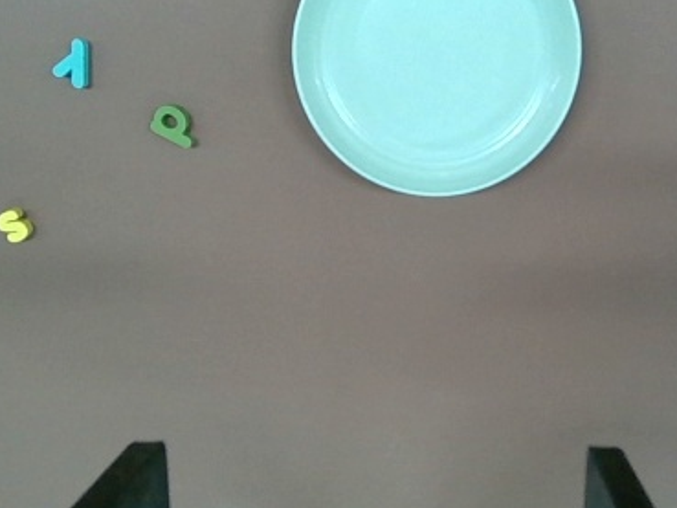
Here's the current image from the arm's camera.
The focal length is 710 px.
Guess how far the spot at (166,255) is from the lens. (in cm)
58.2
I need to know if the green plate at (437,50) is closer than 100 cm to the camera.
yes
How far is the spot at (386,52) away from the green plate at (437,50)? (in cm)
3.7
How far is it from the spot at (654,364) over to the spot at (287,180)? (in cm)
33.4
